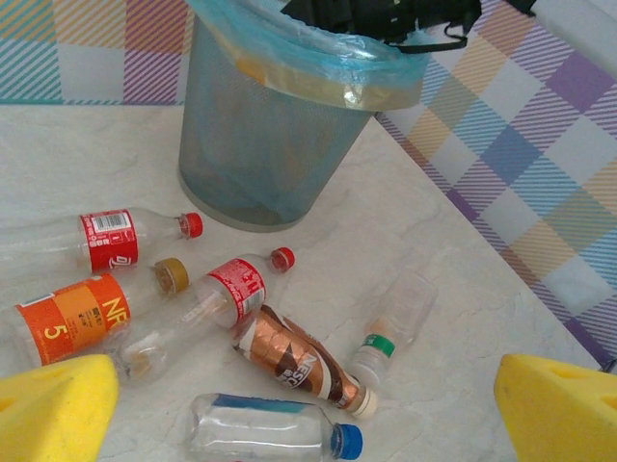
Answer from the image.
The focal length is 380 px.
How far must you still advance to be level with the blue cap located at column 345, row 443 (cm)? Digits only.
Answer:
16.2
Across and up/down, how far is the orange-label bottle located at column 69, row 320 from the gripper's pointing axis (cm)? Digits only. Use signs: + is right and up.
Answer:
[-19.5, -13.1]
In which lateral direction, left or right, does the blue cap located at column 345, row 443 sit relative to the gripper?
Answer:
right
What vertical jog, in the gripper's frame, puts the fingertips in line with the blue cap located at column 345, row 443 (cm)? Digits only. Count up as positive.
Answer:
-26.1
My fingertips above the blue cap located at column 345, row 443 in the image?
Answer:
yes
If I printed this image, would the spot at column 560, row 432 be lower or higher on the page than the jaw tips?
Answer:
lower
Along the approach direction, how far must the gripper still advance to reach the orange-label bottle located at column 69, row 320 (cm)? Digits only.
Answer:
18.2
